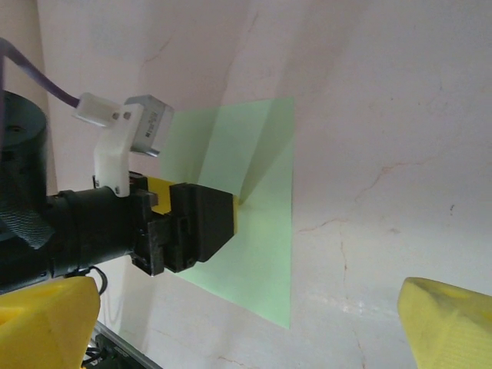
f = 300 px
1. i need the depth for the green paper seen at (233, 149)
11.2 inches
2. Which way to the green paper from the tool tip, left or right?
left
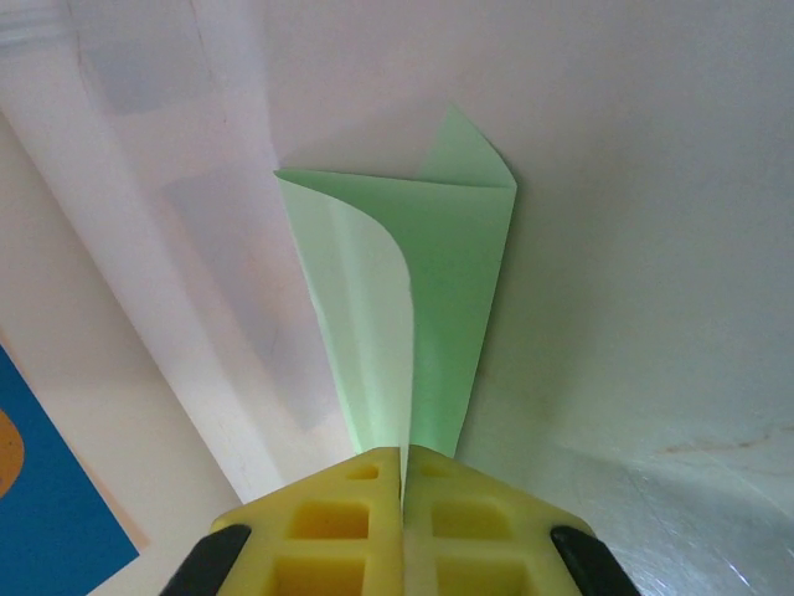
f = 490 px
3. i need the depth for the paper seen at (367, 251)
4.5 inches
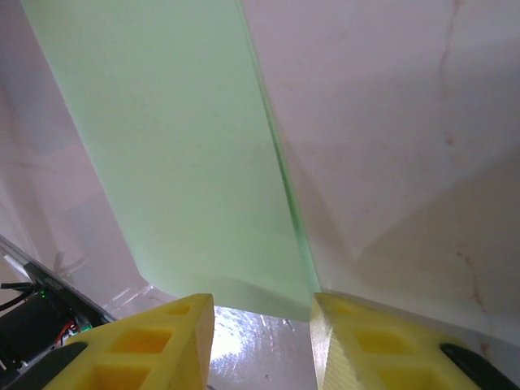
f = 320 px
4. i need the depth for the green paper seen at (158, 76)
3.7 inches
